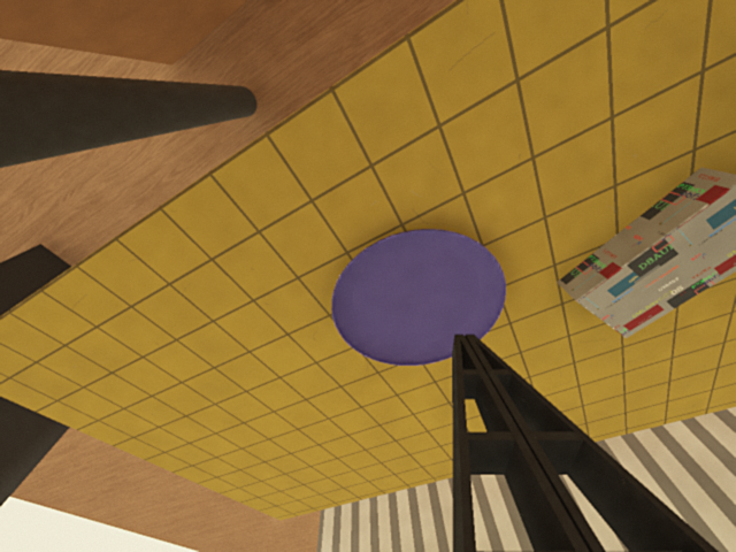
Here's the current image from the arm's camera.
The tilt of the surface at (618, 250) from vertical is 0°.
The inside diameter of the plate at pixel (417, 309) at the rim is 141 mm.
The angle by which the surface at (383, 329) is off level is 0°.
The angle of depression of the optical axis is 57°.
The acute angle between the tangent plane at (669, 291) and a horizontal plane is 0°.
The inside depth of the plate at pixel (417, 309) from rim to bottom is 11 mm.
